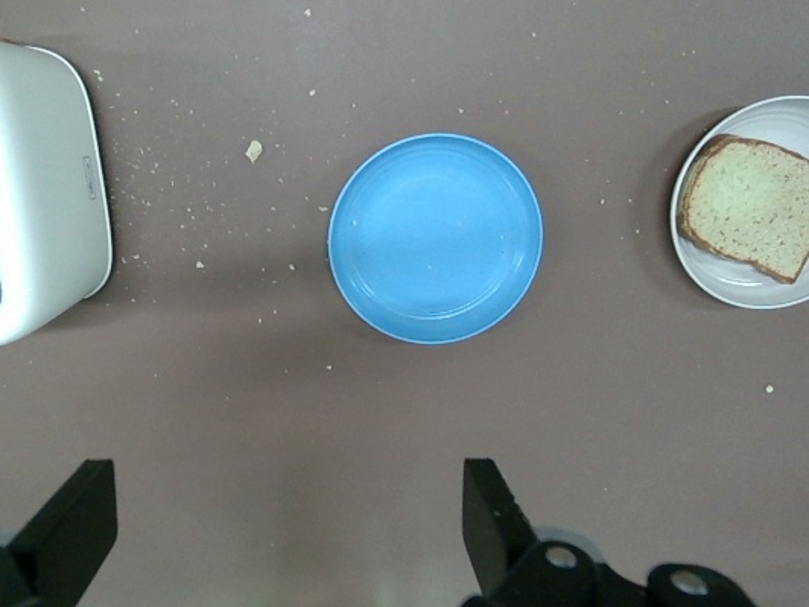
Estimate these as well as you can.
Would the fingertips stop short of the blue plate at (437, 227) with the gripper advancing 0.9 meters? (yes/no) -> no
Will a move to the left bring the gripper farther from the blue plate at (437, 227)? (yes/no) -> yes
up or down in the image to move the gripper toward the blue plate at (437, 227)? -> up
